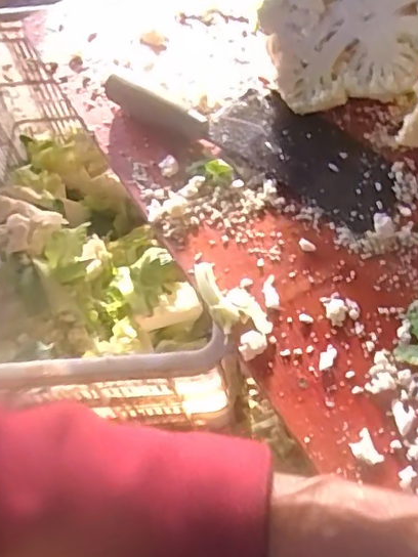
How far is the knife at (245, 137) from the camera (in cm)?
49.2
